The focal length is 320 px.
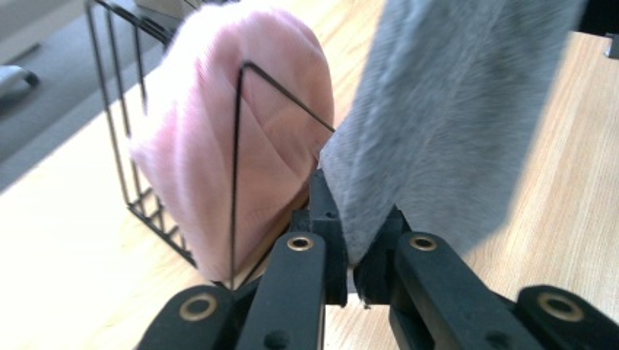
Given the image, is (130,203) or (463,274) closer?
(463,274)

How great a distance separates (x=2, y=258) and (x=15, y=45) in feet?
3.563

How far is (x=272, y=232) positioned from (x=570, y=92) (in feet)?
1.190

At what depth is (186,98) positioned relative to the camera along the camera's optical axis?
15.0 cm

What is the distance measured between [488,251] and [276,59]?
0.770ft

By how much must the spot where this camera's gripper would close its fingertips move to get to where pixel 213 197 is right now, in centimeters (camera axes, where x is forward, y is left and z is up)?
(7.6, 6.7, -0.6)

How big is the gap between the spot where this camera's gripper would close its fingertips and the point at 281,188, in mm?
144

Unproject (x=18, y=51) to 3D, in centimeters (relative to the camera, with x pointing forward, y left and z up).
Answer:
(104.3, 96.6, 40.9)

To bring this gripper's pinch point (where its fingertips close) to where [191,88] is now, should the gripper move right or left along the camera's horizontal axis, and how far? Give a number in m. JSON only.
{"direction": "left", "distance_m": 0.065}

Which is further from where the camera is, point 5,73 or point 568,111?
point 5,73

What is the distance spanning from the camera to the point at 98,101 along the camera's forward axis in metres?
1.355

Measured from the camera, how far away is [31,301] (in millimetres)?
295

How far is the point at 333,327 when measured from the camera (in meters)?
0.253

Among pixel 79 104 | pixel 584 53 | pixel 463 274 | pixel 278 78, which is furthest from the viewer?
pixel 79 104

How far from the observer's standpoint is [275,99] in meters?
0.199

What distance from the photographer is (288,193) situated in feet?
0.876

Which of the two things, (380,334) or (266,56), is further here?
(380,334)

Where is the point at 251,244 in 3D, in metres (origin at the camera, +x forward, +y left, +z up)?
(0.277, 0.051, -0.061)

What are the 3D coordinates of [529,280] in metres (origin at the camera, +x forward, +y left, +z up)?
(0.255, -0.178, -0.086)

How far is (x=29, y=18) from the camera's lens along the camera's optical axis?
1032mm

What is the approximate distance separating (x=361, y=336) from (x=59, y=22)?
4.646 ft

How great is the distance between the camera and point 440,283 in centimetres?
5.8

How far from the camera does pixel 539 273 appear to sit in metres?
0.258

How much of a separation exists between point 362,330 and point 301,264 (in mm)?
218

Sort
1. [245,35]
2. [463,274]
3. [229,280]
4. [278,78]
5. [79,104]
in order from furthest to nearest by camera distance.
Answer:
[79,104], [229,280], [278,78], [245,35], [463,274]

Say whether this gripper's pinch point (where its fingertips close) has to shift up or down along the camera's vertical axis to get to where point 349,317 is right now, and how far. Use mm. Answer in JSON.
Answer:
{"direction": "down", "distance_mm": 108}

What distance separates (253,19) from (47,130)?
154.8 cm
